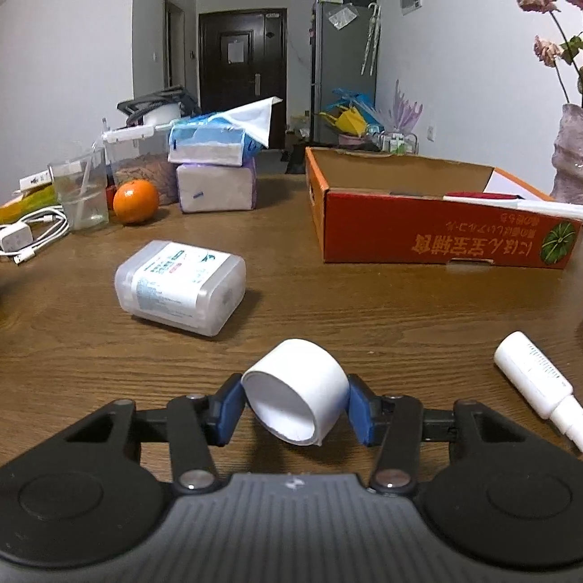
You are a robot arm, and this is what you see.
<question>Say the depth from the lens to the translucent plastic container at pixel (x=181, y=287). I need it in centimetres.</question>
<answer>21.1 centimetres</answer>
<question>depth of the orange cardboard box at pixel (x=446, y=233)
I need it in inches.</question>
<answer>11.7 inches</answer>
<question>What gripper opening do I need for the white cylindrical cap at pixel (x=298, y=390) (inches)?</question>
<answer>1.6 inches</answer>
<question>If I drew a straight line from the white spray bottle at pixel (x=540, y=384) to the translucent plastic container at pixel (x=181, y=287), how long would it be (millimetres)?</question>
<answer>240 millimetres</answer>
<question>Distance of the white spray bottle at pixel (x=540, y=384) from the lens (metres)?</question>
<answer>0.163 metres</answer>
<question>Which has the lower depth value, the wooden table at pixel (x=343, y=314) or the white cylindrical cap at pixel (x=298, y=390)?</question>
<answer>the white cylindrical cap</answer>
